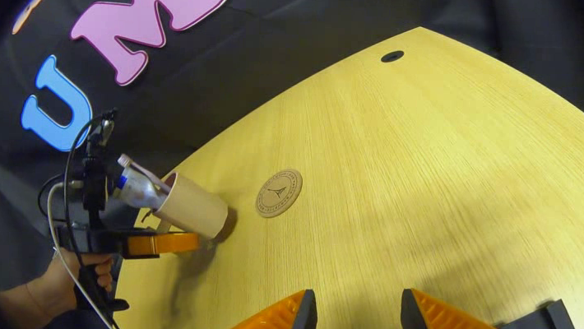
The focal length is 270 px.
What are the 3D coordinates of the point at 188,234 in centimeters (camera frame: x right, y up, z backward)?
(-15.9, -11.2, -36.4)

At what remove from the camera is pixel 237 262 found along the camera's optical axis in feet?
1.169

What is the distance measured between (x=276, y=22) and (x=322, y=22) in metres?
0.110

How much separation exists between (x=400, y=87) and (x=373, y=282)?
353 mm

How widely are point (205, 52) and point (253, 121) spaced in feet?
0.801

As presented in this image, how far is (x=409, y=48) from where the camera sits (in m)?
0.495

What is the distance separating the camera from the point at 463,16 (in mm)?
475

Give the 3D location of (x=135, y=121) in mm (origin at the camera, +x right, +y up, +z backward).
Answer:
(-479, 149, -684)

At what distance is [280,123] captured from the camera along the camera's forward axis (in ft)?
1.877

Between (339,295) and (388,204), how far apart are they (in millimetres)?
124

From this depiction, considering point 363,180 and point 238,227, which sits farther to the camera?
point 238,227

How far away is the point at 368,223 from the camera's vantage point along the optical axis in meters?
0.270

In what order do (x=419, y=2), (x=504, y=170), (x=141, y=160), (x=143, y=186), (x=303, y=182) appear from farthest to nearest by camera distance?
(x=141, y=160) → (x=419, y=2) → (x=303, y=182) → (x=143, y=186) → (x=504, y=170)

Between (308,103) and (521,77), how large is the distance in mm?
421

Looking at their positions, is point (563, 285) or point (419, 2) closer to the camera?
point (563, 285)

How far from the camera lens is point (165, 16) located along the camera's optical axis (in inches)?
18.60

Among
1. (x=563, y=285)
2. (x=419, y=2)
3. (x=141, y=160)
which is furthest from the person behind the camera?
(x=141, y=160)

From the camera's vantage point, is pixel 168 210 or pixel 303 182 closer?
pixel 168 210

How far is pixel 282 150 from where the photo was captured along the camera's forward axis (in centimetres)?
48.6

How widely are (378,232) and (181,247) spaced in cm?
28.0

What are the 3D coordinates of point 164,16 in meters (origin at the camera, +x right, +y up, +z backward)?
(-0.324, 0.385, -0.471)

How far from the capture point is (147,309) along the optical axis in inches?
16.96

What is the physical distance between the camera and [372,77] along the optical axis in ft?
1.589
